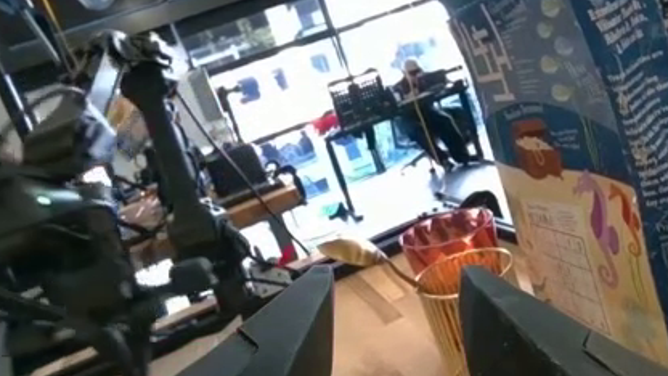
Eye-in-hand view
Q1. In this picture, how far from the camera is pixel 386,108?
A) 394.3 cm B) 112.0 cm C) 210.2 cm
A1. A

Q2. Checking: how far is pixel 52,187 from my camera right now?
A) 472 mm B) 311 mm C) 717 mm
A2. A

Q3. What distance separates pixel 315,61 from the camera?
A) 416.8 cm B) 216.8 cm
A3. A

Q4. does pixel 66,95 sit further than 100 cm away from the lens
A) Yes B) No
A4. B

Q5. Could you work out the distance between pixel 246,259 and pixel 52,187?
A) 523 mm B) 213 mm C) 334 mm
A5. C

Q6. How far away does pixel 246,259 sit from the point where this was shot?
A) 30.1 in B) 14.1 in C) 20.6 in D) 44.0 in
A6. A

